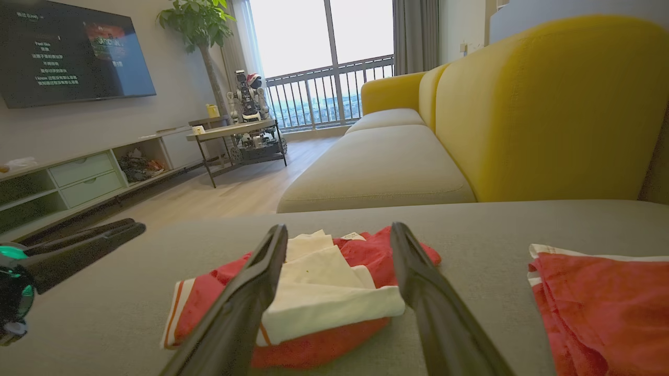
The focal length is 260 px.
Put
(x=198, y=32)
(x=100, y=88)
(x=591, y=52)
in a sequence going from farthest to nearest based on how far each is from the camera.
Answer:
(x=198, y=32) > (x=100, y=88) > (x=591, y=52)

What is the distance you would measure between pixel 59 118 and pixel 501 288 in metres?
2.87

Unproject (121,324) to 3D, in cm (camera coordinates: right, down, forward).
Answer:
(-26.3, 14.2, 31.0)

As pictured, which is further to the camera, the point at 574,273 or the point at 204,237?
the point at 204,237

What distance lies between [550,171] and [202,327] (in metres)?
0.68

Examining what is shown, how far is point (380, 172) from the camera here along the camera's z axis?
762mm

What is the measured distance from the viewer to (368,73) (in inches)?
142.22

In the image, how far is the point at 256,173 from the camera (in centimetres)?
247.0

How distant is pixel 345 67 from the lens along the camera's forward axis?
3651 millimetres

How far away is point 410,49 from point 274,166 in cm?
226.7

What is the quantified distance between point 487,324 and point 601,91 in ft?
1.72

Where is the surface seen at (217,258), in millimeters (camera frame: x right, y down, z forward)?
(-185, 78, 405)

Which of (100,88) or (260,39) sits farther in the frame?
(260,39)

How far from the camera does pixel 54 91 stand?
1.78m

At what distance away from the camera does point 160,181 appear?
2776 mm

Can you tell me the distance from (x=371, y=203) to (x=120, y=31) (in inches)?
120.53

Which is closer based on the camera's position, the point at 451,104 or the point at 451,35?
the point at 451,104

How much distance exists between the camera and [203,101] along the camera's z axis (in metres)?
3.27

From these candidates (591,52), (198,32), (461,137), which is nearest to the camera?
(591,52)

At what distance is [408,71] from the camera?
3.29m

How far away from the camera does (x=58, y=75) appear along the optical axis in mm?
1798

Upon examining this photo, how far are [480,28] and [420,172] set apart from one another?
143.7 centimetres

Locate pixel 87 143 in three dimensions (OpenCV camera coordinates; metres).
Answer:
(-2.015, -0.537, 2.035)
